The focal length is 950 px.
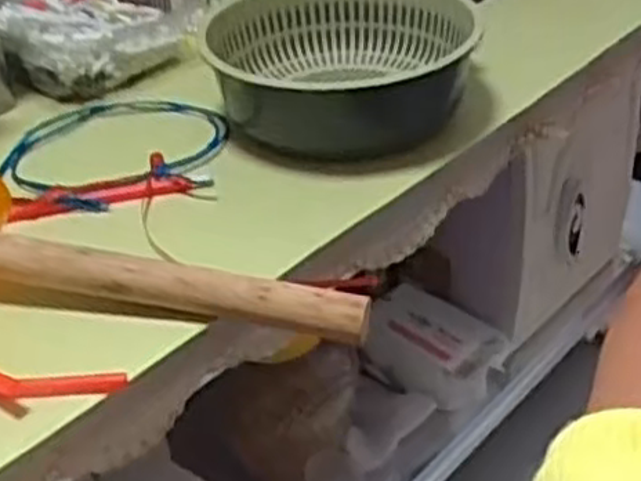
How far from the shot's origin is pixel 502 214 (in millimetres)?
989

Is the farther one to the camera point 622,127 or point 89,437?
point 622,127

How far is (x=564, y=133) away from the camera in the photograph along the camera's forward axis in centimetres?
89.2

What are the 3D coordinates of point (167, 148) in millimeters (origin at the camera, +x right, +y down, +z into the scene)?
(-131, -79, 815)

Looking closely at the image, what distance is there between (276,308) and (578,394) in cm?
71.3

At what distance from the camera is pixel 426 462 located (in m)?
0.94

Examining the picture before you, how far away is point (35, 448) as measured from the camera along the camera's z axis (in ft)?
1.69

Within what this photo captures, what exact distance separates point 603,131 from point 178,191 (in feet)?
1.71

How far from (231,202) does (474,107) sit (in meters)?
0.23

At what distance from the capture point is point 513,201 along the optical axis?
0.97m

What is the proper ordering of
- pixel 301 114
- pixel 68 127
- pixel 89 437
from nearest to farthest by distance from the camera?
1. pixel 89 437
2. pixel 301 114
3. pixel 68 127

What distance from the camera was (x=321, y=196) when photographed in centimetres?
71.9

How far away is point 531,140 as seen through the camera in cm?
83.7

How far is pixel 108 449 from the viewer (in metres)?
0.56

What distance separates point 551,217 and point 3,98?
0.54 meters

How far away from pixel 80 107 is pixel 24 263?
0.27 meters

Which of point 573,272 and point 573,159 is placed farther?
point 573,272

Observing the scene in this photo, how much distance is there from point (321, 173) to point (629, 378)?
42.8cm

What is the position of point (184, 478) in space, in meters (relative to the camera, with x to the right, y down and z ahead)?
(-0.103, 0.181, 0.731)

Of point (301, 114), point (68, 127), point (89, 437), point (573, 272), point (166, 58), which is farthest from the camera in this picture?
point (573, 272)

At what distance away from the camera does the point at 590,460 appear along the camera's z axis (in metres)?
0.25

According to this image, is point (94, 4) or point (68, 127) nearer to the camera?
point (68, 127)

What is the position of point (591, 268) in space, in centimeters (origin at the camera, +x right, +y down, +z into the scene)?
(32.5, 3.4, 112.6)
